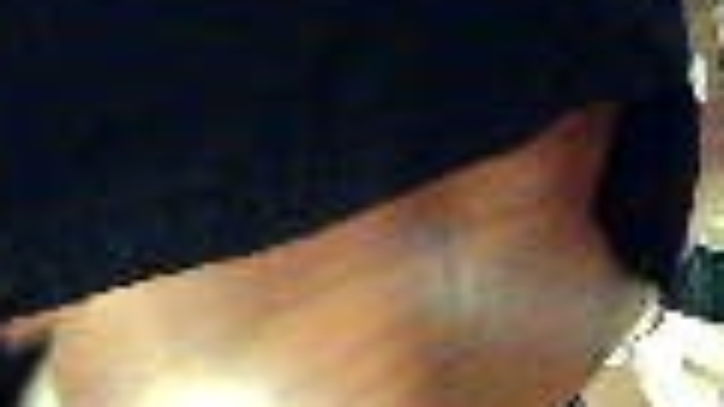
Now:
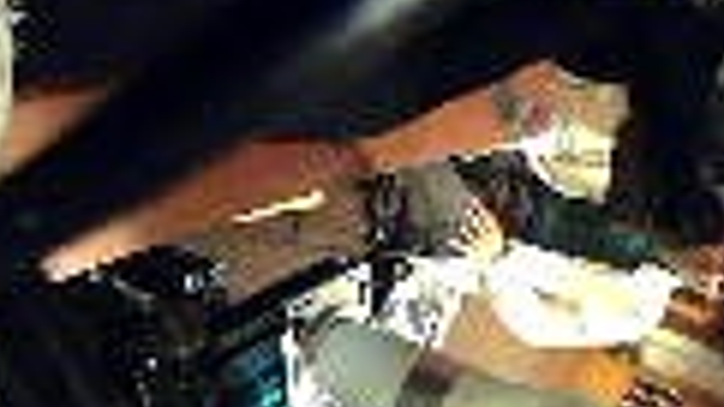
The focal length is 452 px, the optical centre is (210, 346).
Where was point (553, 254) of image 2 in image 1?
[702, 322]
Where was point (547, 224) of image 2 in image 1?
[700, 284]
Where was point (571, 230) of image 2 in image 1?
[718, 292]
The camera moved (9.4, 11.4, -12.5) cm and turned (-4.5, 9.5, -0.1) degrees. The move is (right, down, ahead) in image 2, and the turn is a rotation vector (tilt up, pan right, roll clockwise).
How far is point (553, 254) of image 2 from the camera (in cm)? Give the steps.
In image 1: (702, 322)
Lens distortion: too large to triangulate
Depth ≈ 87.1 cm
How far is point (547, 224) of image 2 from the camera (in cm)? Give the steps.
In image 1: (700, 284)
Lens distortion: too large to triangulate
Depth ≈ 91.8 cm
